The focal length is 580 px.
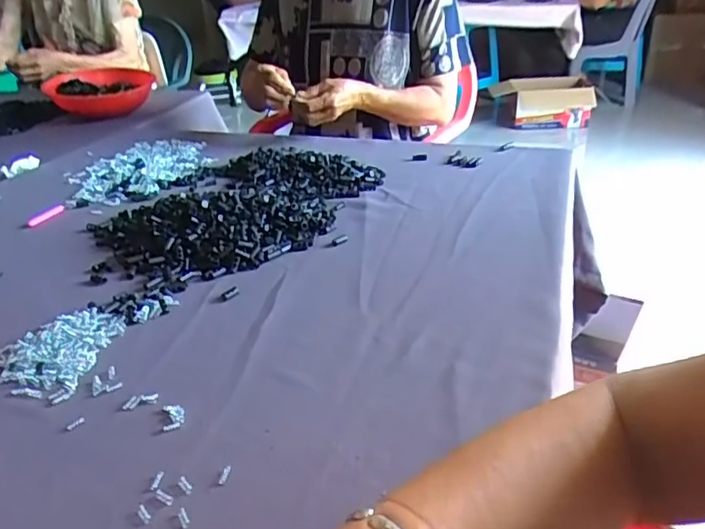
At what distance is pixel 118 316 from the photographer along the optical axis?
1.901 ft

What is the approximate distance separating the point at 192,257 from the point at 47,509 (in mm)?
324

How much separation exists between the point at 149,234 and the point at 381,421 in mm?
396

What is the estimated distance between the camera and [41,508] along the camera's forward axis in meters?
0.394

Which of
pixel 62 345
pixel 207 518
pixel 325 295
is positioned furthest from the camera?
pixel 325 295

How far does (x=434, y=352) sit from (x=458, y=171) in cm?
45.2

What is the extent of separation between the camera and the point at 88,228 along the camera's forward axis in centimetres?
77.8

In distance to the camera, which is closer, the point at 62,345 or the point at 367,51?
the point at 62,345

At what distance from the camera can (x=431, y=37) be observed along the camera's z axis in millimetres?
1037

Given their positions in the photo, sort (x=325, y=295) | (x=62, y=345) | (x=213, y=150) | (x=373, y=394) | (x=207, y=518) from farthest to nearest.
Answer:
(x=213, y=150) > (x=325, y=295) > (x=62, y=345) > (x=373, y=394) > (x=207, y=518)

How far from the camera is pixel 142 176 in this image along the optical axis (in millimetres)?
914

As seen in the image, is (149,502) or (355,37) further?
(355,37)

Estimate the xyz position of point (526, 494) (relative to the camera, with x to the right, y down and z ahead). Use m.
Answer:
(0.084, 0.112, 0.281)

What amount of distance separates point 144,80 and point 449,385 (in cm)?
118.7

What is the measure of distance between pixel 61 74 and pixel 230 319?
108.7 cm

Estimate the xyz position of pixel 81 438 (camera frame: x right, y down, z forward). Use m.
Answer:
(-0.208, 0.134, 0.446)

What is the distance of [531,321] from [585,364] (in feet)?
1.867

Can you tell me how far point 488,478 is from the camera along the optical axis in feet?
0.938

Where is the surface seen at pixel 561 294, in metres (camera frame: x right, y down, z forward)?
(0.214, 0.031, 0.594)

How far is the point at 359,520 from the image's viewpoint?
0.274 meters

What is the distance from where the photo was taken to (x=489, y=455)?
29.8 cm

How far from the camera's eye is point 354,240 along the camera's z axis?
2.307 ft

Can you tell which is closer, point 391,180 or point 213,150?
point 391,180
